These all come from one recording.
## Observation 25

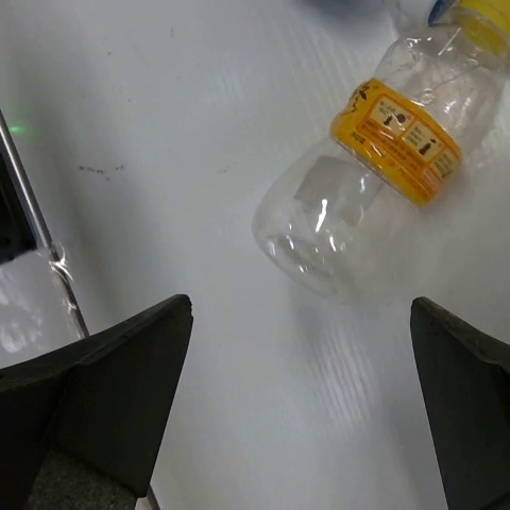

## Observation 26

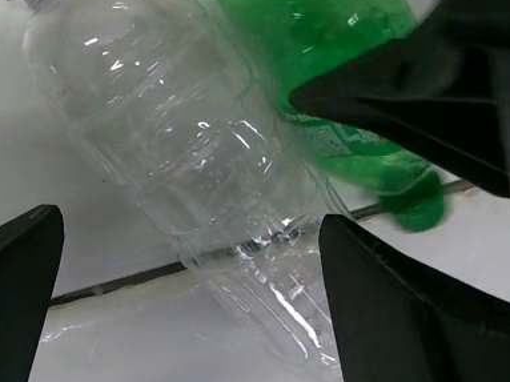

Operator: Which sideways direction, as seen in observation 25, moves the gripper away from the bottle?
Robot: left
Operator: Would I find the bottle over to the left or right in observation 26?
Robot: left
